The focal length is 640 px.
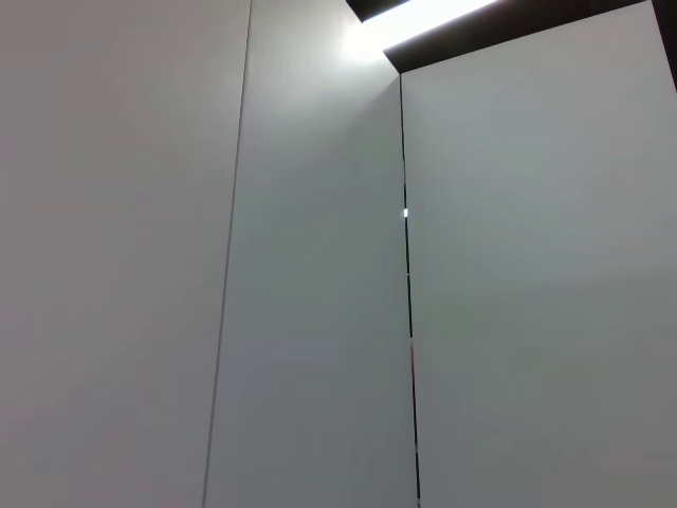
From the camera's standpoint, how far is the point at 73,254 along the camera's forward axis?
0.450 metres

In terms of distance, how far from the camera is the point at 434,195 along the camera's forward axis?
1118 mm

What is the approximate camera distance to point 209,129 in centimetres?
61.0

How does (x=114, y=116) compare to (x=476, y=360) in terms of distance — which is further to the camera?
(x=476, y=360)

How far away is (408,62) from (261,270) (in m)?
2.135

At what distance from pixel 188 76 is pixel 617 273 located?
2.127 ft

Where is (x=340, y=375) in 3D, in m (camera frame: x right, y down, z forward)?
(0.011, 0.146, 0.793)

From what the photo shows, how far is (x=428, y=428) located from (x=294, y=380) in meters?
0.385

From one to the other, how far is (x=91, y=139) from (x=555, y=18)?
90.30 inches

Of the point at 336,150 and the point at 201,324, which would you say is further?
the point at 336,150

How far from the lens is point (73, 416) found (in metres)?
0.432

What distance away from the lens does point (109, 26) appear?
0.505 metres

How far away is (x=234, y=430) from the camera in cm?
57.9

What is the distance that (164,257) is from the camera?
530 millimetres

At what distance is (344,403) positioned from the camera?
0.791 metres

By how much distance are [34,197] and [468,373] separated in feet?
2.380

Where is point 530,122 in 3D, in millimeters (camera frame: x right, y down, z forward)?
(324, -219, 1055)

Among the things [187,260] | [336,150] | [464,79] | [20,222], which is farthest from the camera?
[464,79]

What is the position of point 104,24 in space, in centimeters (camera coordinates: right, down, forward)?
(-17.5, -17.9, 50.0)

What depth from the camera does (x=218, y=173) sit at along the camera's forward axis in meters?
0.613

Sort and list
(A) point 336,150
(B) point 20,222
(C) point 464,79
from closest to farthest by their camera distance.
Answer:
(B) point 20,222 → (A) point 336,150 → (C) point 464,79

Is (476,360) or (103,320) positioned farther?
(476,360)

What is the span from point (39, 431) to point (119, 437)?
6.5 centimetres
